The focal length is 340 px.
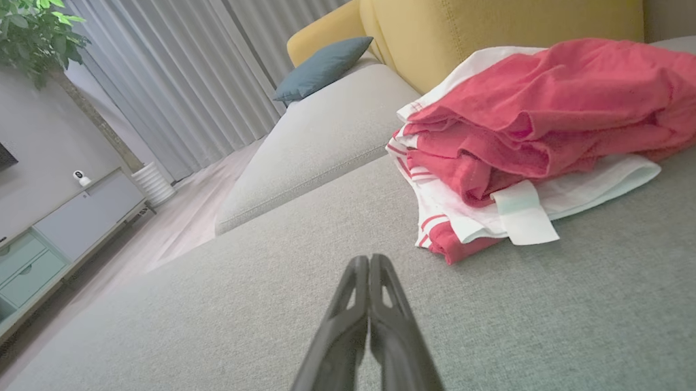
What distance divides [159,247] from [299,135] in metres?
1.678

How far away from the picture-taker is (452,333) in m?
0.175

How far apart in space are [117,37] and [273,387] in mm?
4401

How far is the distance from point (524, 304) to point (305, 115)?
3.410 feet

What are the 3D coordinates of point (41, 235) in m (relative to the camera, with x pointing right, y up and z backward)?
(-1.913, -0.249, -2.108)

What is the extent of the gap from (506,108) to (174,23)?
413.4cm

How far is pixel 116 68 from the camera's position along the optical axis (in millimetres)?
3697

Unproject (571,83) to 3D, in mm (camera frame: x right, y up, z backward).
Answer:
(128, 65, -192)

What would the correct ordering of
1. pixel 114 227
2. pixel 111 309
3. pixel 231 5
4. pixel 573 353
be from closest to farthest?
pixel 573 353 < pixel 111 309 < pixel 114 227 < pixel 231 5

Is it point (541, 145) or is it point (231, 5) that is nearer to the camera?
point (541, 145)

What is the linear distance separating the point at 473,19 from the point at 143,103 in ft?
13.644

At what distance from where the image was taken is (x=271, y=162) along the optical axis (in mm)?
824

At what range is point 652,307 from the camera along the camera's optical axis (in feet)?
0.459

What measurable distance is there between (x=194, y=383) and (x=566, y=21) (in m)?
0.650

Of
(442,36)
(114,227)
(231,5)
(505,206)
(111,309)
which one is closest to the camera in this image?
(505,206)

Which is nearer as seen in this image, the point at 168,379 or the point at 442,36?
the point at 168,379

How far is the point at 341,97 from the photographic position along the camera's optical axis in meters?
1.102

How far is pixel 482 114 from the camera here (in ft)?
0.670

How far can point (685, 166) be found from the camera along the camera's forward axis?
19.3 centimetres

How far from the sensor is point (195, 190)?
3.154 metres

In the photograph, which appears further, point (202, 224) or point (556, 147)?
point (202, 224)

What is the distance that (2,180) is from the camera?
7.862 feet

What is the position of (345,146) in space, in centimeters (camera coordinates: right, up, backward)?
(-0.5, 9.7, -69.8)
